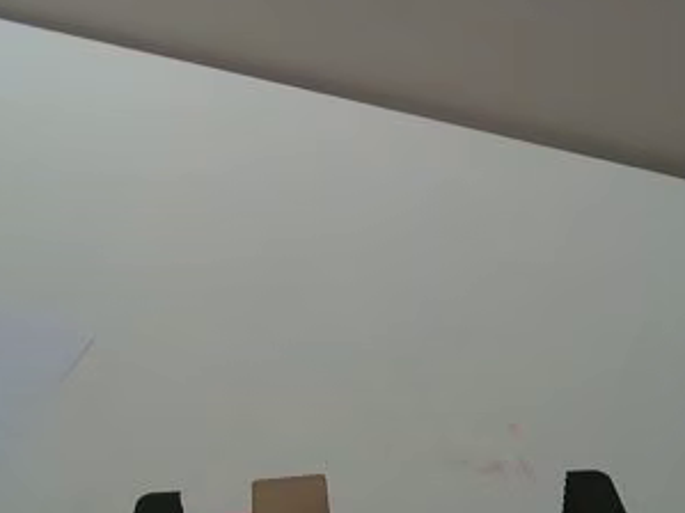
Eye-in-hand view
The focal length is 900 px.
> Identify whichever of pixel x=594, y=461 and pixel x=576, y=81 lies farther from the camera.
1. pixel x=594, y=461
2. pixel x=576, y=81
2
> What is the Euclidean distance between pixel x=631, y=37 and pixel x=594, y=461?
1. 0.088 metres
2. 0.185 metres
2
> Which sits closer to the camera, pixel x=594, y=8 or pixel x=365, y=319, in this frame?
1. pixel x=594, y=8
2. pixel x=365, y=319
2
